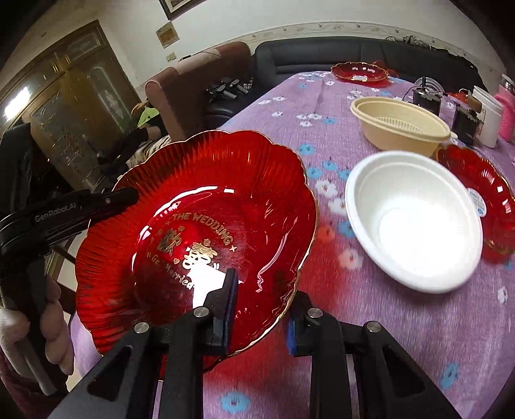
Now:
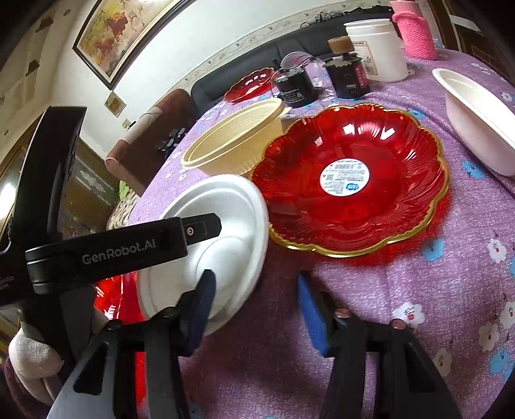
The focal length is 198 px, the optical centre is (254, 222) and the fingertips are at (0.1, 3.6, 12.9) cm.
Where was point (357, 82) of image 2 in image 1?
[472, 135]
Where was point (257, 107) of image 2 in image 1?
[415, 109]
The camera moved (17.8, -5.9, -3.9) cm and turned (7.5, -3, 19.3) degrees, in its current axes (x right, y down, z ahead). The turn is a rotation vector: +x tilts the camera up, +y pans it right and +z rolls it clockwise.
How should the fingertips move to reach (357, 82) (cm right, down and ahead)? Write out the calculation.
Same point in image 1: (472, 135)
Lens distortion: too large to triangulate
Depth by eye ~ 18.9 cm
Right of the camera ~ 13.8 cm
Down from the camera ~ -18.7 cm
From the fingertips = (right, down, depth) - fingertips = (13.8, -18.7, 18.9) - (0.1, 3.6, 12.9) = (13.7, -22.3, 6.0) cm
Between the fingers? no
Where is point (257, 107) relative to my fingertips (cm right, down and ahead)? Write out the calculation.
Same point in image 1: (415, 109)
Lens distortion: too large to triangulate
Depth by eye ~ 24.8 cm
Right of the camera ~ 0.4 cm
Down from the camera ~ -16.3 cm
From the fingertips = (right, down, depth) - fingertips = (0.4, -16.3, 24.8) - (0.1, 3.6, 12.9) = (0.3, -19.9, 11.9) cm
Between the fingers? no
